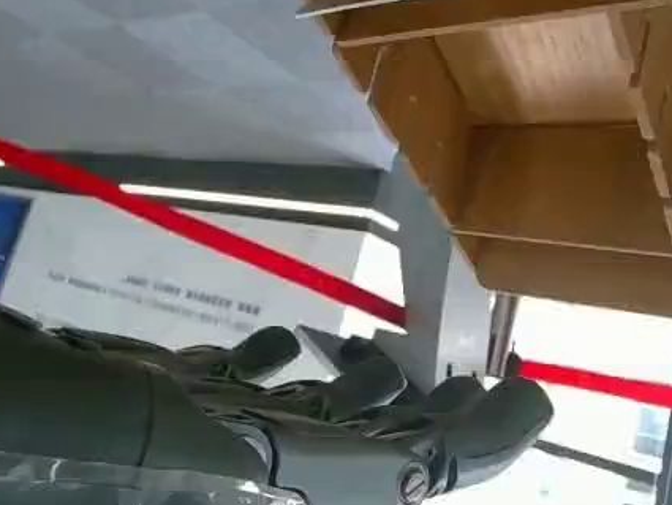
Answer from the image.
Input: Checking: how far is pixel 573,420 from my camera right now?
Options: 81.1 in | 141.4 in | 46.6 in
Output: 141.4 in
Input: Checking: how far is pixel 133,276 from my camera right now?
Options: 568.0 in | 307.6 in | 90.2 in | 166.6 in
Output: 166.6 in
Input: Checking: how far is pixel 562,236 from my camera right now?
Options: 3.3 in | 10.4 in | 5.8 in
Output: 10.4 in
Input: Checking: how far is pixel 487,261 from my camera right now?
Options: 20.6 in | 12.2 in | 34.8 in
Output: 12.2 in
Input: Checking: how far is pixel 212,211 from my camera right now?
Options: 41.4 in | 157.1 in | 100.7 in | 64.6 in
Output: 157.1 in
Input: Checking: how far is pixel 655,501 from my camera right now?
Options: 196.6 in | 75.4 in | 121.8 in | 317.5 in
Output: 121.8 in
